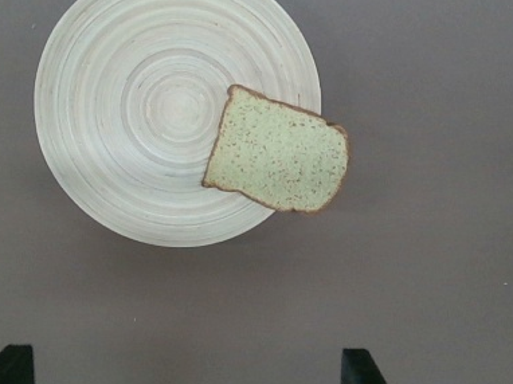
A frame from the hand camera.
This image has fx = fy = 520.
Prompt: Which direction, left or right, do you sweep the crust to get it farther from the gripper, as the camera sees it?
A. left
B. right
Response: B

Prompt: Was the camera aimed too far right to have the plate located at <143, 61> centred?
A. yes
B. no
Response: A

